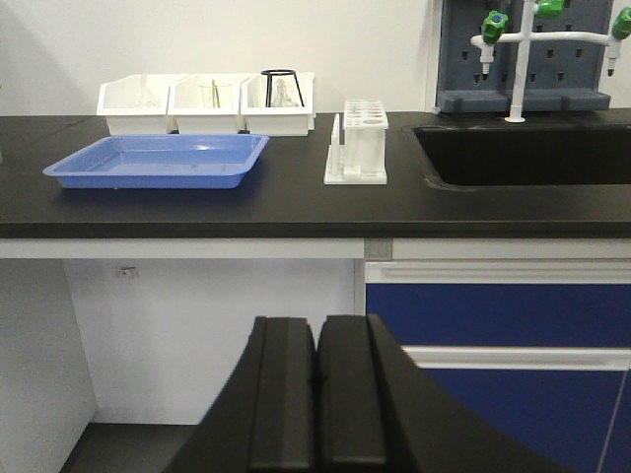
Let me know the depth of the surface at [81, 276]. 113.4 centimeters
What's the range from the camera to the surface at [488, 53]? 95.9 centimeters
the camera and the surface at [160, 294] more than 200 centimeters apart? no
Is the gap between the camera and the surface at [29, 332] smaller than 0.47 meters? no
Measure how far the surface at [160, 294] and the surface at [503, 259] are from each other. 78.2 centimeters
